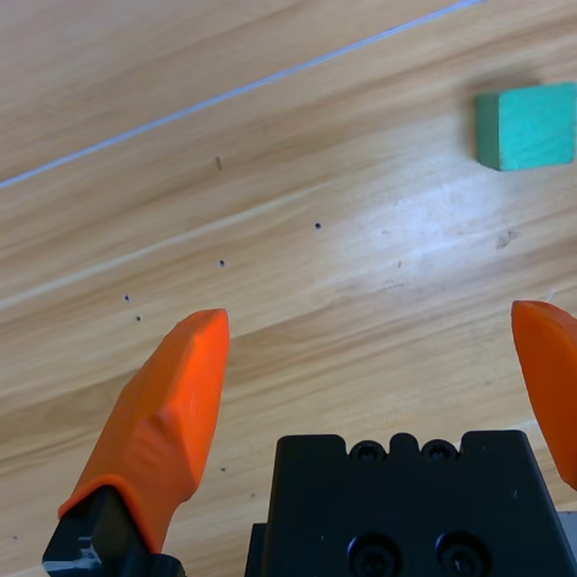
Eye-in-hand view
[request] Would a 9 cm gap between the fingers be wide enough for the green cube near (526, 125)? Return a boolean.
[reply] true
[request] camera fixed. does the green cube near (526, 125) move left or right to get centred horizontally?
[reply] left
